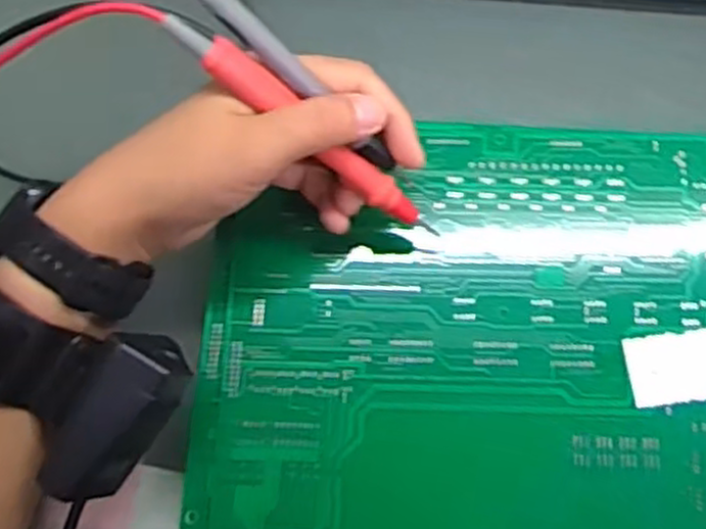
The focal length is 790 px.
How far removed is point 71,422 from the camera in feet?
1.017

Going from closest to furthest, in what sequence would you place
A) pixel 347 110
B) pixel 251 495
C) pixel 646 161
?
pixel 347 110
pixel 251 495
pixel 646 161

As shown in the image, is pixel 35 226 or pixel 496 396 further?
pixel 496 396

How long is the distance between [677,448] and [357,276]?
6.26 inches

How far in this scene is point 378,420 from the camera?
34.4 cm

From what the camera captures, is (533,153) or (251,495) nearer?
(251,495)

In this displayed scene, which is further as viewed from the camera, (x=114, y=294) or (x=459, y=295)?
(x=459, y=295)

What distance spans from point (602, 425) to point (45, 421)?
230 millimetres

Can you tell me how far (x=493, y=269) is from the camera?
14.21 inches

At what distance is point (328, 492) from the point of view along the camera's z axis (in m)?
0.336

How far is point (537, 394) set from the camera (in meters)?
0.346

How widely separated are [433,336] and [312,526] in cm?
9.7

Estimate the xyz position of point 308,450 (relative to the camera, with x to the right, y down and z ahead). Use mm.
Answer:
(-19, 80, 341)

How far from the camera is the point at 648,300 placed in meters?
0.355

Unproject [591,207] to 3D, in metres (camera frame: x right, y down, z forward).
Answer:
(0.112, -0.026, 0.369)

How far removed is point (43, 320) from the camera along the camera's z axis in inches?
12.00

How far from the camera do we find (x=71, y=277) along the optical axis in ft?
1.004

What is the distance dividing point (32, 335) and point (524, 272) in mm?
209

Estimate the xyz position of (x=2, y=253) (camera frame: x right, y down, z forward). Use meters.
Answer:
(-0.137, -0.004, 0.313)

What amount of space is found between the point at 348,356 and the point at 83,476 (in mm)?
119

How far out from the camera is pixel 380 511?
33.4 centimetres

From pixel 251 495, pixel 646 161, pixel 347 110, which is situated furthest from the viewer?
pixel 646 161

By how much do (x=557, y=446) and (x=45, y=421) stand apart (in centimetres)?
21.1
